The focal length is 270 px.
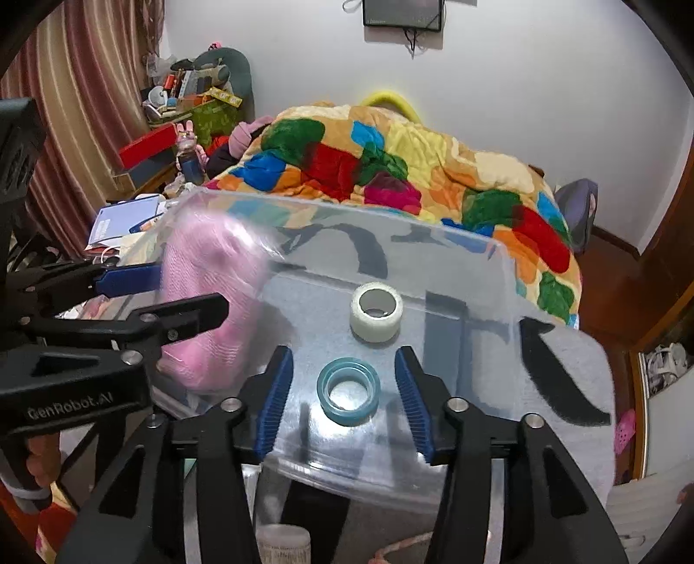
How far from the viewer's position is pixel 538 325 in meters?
0.197

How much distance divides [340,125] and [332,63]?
1.019 metres

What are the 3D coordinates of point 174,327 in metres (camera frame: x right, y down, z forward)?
(-0.068, 0.016, 0.094)

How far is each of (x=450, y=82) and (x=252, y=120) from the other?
1.277 meters

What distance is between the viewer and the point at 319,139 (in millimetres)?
568

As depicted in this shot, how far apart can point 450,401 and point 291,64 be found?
177.4cm

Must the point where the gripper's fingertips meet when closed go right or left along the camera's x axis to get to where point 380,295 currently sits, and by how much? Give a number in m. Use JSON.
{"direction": "right", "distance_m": 0.028}

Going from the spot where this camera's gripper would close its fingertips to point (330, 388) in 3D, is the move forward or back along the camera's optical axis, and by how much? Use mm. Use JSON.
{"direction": "forward", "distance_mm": 34}

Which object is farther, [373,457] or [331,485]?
[373,457]

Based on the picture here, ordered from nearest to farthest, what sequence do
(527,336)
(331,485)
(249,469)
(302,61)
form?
(331,485) < (249,469) < (527,336) < (302,61)

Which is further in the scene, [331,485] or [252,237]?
[252,237]

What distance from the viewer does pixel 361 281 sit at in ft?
0.732

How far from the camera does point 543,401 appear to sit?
15.0 cm

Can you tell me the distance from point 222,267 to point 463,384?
6.97 inches

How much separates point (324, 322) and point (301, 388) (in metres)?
0.055

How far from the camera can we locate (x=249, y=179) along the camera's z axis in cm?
55.6

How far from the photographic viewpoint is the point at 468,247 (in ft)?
0.541

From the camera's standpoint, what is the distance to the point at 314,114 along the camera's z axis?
600mm

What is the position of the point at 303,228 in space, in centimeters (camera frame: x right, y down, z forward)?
(-2.8, -4.5, 19.9)

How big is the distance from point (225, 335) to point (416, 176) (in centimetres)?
64.1

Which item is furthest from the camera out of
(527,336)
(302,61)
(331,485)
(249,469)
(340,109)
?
(302,61)

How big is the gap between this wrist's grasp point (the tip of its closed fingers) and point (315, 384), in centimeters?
5.5

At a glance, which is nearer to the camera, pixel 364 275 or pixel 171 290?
pixel 171 290

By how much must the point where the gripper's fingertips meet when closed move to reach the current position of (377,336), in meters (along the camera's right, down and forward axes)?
(0.025, -0.003, 0.054)

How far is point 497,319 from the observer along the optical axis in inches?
5.29

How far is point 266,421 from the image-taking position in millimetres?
72

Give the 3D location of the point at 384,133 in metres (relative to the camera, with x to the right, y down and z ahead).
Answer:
(0.120, -0.417, 0.629)
